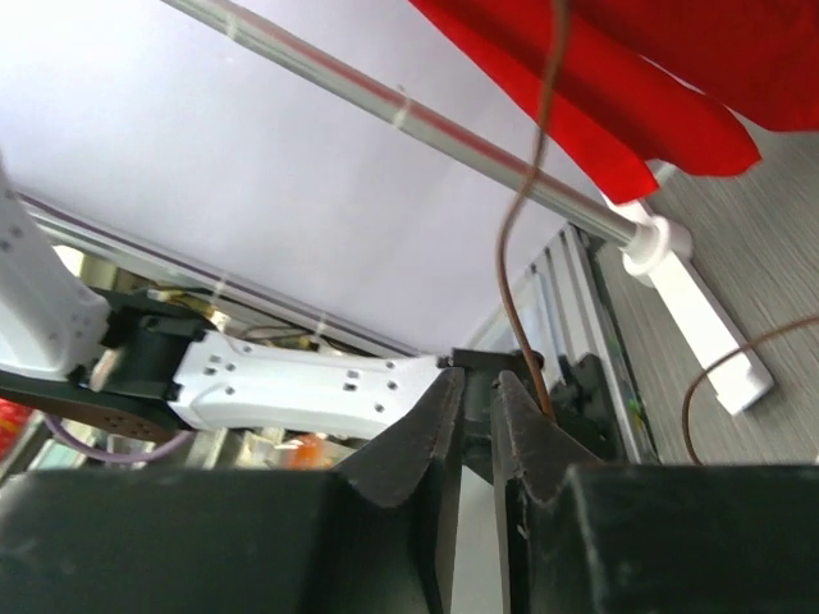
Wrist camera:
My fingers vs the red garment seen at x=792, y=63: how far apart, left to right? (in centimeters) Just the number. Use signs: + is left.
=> -18.9
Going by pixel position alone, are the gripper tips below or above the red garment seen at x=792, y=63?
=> below
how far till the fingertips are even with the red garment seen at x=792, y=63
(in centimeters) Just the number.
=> 24.6
